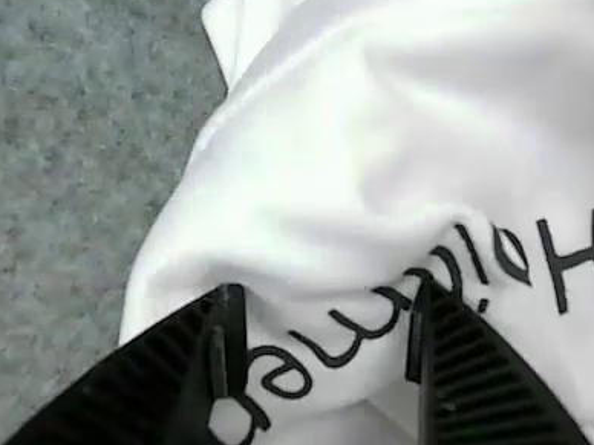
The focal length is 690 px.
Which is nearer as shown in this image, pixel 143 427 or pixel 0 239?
pixel 143 427

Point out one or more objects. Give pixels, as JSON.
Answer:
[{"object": "white shirt", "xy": [461, 94]}]

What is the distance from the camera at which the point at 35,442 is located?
8.9 cm

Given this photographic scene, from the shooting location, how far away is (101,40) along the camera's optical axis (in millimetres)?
126

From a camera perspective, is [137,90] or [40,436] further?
[137,90]

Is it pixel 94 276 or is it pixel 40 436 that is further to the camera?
pixel 94 276

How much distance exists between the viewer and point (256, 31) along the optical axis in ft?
0.41

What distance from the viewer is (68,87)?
12.7cm

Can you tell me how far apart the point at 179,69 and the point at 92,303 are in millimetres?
48

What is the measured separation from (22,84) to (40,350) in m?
0.05

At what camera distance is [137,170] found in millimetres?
131

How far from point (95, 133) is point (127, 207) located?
0.050ft

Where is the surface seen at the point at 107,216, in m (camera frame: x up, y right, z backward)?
(0.001, -0.036, -0.132)

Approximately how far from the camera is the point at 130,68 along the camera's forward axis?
0.13 metres

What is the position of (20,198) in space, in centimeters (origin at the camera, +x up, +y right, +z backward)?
(0.5, -5.3, -13.1)

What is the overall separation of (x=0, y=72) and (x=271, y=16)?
0.168ft

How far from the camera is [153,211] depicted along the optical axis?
13.3cm

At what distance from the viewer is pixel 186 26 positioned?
0.13 meters
